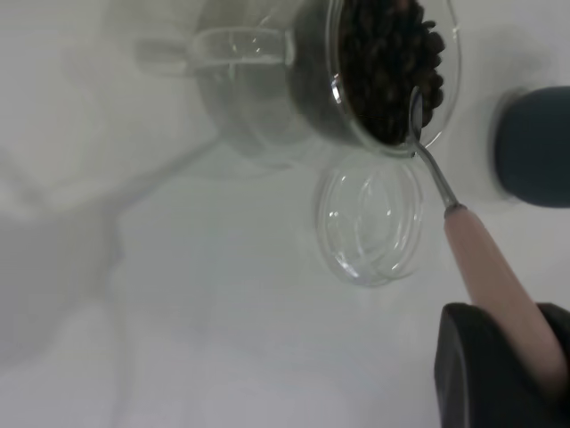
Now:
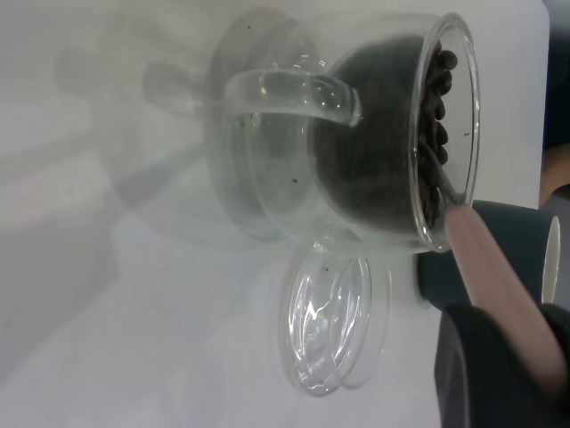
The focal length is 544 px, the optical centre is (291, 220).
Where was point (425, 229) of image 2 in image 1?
[374, 140]
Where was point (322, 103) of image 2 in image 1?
[259, 52]
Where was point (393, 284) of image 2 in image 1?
[464, 184]
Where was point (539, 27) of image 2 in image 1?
out of view
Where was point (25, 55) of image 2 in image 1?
[42, 66]
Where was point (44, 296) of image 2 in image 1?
[96, 229]
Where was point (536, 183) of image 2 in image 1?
out of view
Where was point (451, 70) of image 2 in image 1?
out of view
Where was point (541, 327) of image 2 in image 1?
on the gripper
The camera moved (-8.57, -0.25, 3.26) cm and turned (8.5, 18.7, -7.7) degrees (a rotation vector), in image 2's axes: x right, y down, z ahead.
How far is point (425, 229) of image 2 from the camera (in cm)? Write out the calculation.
Same point in image 1: (374, 140)
Lens distortion: small
Without the rotation = (374, 140) rotated by (-8.5, -18.7, 7.7) degrees = (200, 221)
Parallax in x = 200 - 425 = -225 px
Pixels from centre = 200 - 291 = -91 px
Depth = (focal length * move right - pixels from centre * move ahead) / parallax = (544 * (-8.57) - (-91) * 3.26) / (-225) = (-4662.08 - (-296.66)) / (-225) = -4365.42 / (-225) = 19.4 cm
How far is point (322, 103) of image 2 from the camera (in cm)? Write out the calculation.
Same point in image 1: (259, 52)
Lens distortion: small
Without the rotation = (259, 52) rotated by (-8.5, -18.7, 7.7) degrees = (94, 114)
Parallax in x = 94 - 322 = -228 px
Pixels from centre = 94 - 291 = -197 px
Depth = (focal length * move right - pixels from centre * move ahead) / parallax = (544 * (-8.57) - (-197) * 3.26) / (-228) = (-4662.08 - (-642.22)) / (-228) = -4019.86 / (-228) = 17.6 cm
